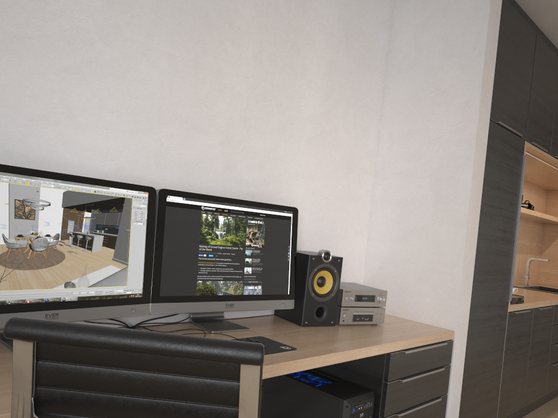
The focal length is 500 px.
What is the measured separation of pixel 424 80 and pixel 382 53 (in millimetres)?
325

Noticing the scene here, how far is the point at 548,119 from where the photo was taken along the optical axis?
348cm

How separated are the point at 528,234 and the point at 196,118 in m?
4.24

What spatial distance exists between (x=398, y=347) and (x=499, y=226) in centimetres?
119

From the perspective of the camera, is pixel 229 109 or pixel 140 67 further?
pixel 229 109

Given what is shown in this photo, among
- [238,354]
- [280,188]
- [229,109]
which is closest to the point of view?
[238,354]

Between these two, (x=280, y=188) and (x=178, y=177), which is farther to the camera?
(x=280, y=188)

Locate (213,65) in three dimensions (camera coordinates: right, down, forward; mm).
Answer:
(-276, -604, 2119)

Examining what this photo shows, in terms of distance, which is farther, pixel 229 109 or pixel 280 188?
pixel 280 188

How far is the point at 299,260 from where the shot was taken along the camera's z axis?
2349 mm

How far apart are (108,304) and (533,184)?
469cm

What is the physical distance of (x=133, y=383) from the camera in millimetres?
956

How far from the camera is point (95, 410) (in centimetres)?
98

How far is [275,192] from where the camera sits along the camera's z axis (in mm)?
2440

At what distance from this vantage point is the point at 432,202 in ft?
9.10

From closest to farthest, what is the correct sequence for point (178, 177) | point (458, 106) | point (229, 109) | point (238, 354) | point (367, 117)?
point (238, 354) → point (178, 177) → point (229, 109) → point (458, 106) → point (367, 117)

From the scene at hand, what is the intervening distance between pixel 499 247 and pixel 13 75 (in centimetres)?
263

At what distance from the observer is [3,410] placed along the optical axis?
3.52ft

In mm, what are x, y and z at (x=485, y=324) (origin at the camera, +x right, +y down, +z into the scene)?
(1192, 667, 2906)

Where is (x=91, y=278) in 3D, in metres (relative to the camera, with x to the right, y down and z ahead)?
(-0.61, 0.23, 1.64)

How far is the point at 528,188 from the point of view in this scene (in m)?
5.02

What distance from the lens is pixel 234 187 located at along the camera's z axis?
88.6 inches

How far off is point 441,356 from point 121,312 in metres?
1.61
